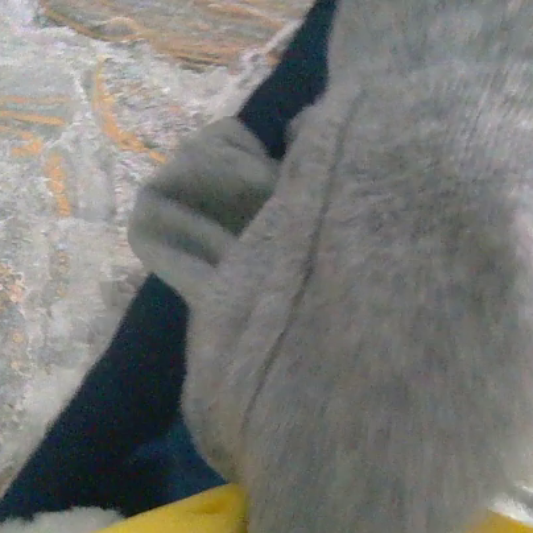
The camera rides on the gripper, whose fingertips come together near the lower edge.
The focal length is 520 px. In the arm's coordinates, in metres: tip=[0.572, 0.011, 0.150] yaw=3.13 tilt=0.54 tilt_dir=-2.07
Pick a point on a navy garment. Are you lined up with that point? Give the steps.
Navy garment: at (106, 455)
Where the gripper would land: (321, 512)
Gap right in the image ≈ -0.047 m
Gap up in the image ≈ -0.008 m (measured parallel to the ground, though from here the point appears above the landing spot)
Image right, in the arm's axes = (cos(yaw), sin(yaw)) = (cos(3.13), sin(3.13)) = (-1.000, 0.012)
Image up, in the arm's axes = (-sin(yaw), cos(yaw)) = (-0.012, -1.000)
Move = gap right × image right + gap up × image up = -0.047 × (-1.000, 0.012) + (-0.008) × (-0.012, -1.000) = (0.047, 0.007) m
New position = tip + move = (0.572, 0.011) + (0.047, 0.007) = (0.619, 0.018) m
Length of the move = √(0.047² + 0.007²) = 0.048 m
Lined up (within 0.02 m)? 0.048 ≥ 0.02, so no
